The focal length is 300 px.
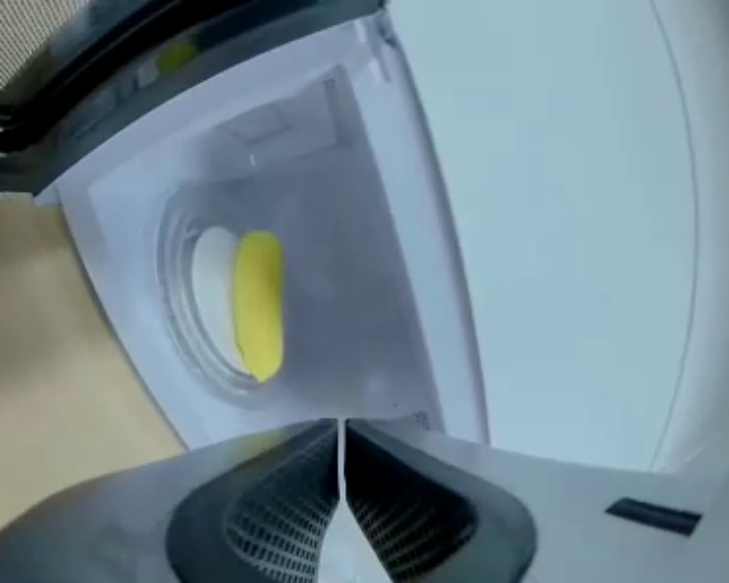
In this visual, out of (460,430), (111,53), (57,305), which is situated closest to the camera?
(111,53)

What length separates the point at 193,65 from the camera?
9.5 cm

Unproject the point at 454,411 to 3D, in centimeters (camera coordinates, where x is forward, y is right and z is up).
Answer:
(19.2, 6.1, -8.1)

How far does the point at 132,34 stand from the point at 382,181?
0.414 feet

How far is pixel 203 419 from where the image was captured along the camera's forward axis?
0.193 metres

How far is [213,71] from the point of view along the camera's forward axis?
10.4 centimetres

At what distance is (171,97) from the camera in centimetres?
10.7

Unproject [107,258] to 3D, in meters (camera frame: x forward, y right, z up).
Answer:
(0.145, -0.160, 0.019)

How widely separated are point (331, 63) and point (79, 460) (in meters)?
0.260

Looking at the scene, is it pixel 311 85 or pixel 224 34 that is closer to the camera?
pixel 224 34

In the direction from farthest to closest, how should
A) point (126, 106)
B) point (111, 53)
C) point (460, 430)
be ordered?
1. point (460, 430)
2. point (126, 106)
3. point (111, 53)

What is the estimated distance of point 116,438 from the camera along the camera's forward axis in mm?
147

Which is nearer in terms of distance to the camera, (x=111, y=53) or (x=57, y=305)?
(x=111, y=53)

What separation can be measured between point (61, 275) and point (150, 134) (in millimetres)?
109

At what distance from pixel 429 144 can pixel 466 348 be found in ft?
0.385

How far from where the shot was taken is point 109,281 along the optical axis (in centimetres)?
15.0

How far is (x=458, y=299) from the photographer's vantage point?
0.165 m

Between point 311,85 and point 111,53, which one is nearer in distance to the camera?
point 111,53

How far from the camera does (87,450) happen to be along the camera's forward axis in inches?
4.86

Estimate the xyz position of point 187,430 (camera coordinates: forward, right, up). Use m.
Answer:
(0.191, -0.131, -0.108)

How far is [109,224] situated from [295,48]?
153 mm

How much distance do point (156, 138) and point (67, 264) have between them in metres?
0.105

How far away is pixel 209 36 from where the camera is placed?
0.084m
